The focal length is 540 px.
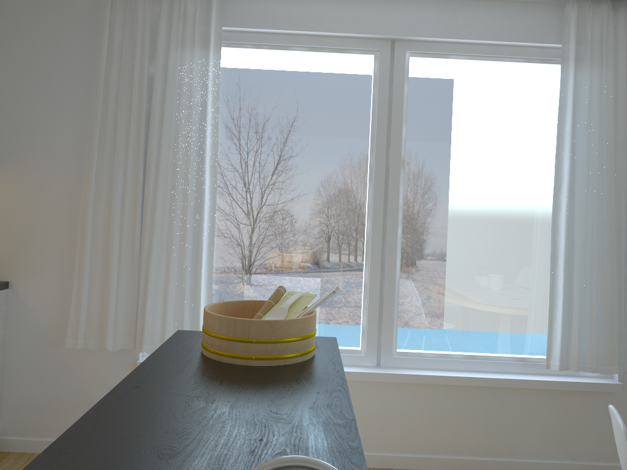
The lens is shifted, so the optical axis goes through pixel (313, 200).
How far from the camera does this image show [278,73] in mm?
3208

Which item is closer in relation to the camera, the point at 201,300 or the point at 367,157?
the point at 201,300

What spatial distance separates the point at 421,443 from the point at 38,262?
7.88 feet

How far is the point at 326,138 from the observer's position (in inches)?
126

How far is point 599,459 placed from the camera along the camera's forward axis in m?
3.08

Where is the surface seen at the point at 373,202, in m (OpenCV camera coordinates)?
(0.35, 0.01, 3.16)

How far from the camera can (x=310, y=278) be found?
318 cm

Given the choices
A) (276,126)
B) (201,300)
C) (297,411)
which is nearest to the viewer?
(297,411)

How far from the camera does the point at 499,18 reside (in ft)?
10.3

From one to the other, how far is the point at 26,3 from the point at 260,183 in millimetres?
1686

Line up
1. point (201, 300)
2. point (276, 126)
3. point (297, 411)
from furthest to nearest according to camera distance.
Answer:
1. point (276, 126)
2. point (201, 300)
3. point (297, 411)

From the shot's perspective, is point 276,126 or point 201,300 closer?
point 201,300

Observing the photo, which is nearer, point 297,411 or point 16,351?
point 297,411

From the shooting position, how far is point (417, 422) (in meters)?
3.07

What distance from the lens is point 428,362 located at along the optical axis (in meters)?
3.14

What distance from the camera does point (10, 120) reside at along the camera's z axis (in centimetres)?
309

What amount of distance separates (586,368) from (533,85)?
1637 millimetres

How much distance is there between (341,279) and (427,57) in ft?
4.61

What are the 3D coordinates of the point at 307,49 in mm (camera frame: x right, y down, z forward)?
(-38, -895, 3199)

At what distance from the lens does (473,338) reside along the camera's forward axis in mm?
3182

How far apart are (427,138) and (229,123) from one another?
117cm

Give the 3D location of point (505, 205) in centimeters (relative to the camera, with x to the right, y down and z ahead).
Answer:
(114, 3, 320)

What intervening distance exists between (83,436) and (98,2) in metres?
2.71
